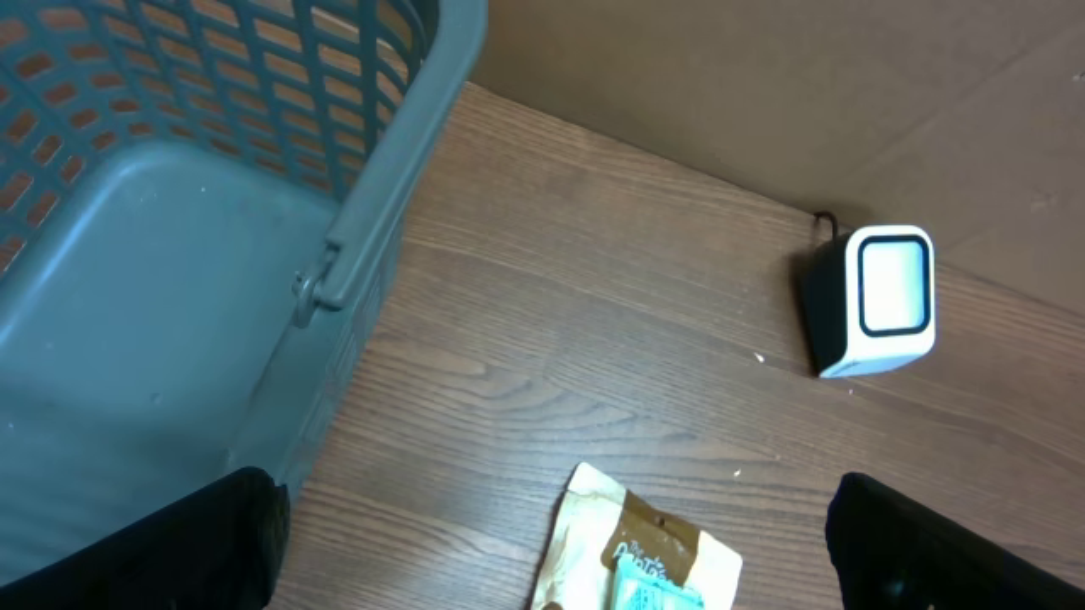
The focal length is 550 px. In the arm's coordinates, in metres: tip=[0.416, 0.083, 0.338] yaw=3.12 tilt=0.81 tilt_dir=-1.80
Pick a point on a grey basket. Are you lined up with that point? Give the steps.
Grey basket: at (221, 126)
Where the gripper would land if it went straight down: (444, 495)
Offset right in the picture ≈ -0.177 m
Offset up in the picture ≈ 0.244 m
Picture right, in the arm's axes = (cos(yaw), sin(yaw)) = (cos(3.12), sin(3.12)) = (-1.000, 0.022)
Picture up, in the arm's axes = (-sin(yaw), cos(yaw)) = (-0.022, -1.000)
Move = offset right · picture right + offset up · picture up = -0.177 · (-1.000, 0.022) + 0.244 · (-0.022, -1.000) = (0.172, -0.248) m
Goal = tip + move = (0.416, 0.083) + (0.172, -0.248) = (0.588, -0.165) m
Length of the move = √(0.172² + (-0.248)²) = 0.302 m
Lined up (within 0.02 m)? 0.302 ≥ 0.02, so no
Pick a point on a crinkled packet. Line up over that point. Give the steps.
Crinkled packet: at (607, 526)
Where the gripper would land if it went straight down: (444, 495)
Offset right in the picture ≈ 0.122 m
Offset up in the picture ≈ -0.021 m
Picture right, in the arm's axes = (cos(yaw), sin(yaw)) = (cos(3.12), sin(3.12)) = (-1.000, 0.022)
Picture up, in the arm's axes = (-sin(yaw), cos(yaw)) = (-0.022, -1.000)
Move = offset right · picture right + offset up · picture up = 0.122 · (-1.000, 0.022) + (-0.021) · (-0.022, -1.000) = (-0.122, 0.024) m
Goal = tip + move = (0.416, 0.083) + (-0.122, 0.024) = (0.294, 0.107) m
Length of the move = √((-0.122)² + 0.024²) = 0.124 m
Already lined up (within 0.02 m)? 0.124 ≥ 0.02, so no
